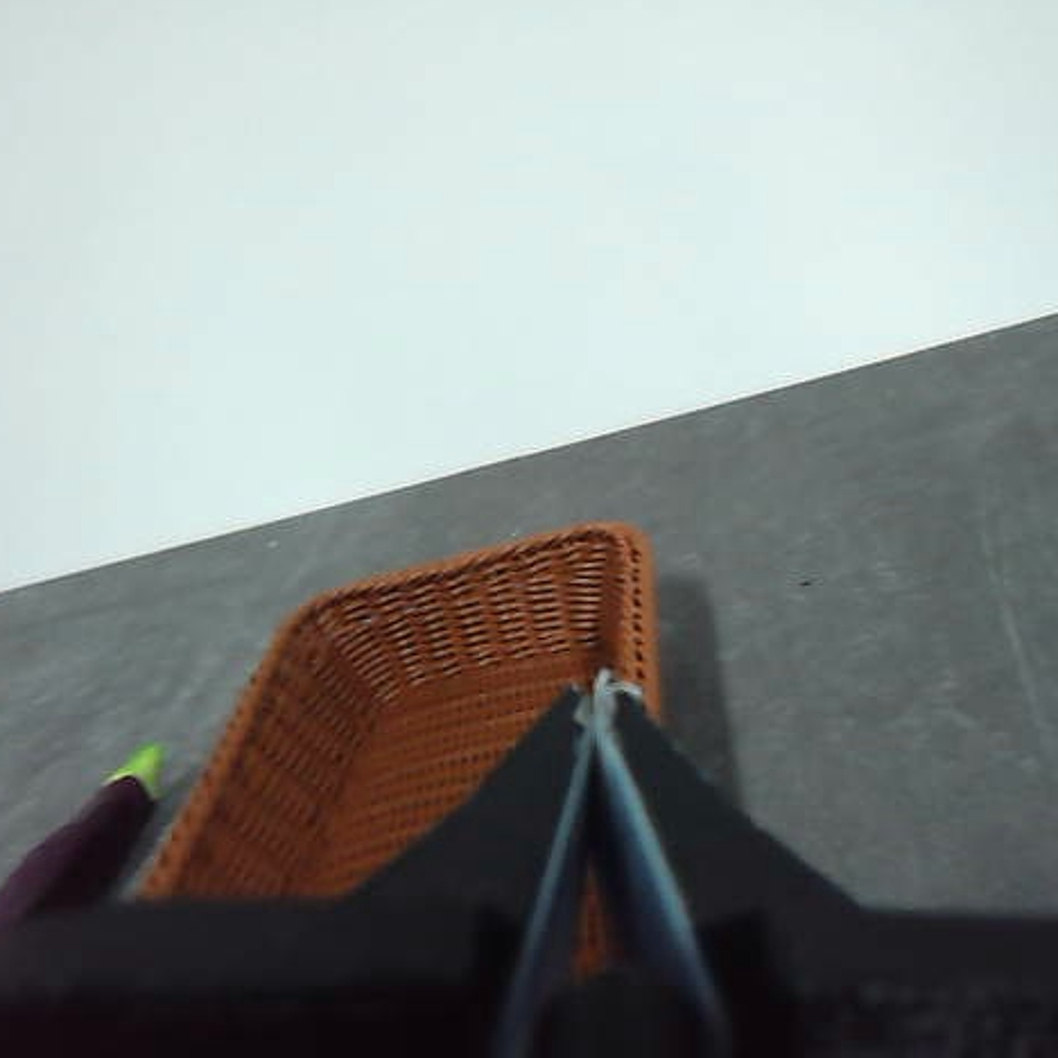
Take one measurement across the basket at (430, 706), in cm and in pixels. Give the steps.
Real size: about 22.5 cm
Edge pixels: (168, 837), (650, 563)
Size in the image = sqrt((650 - 168)^2 + (837 - 563)^2) = 554 px
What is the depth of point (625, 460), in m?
0.73
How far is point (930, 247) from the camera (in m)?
0.72
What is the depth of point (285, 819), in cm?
43.0
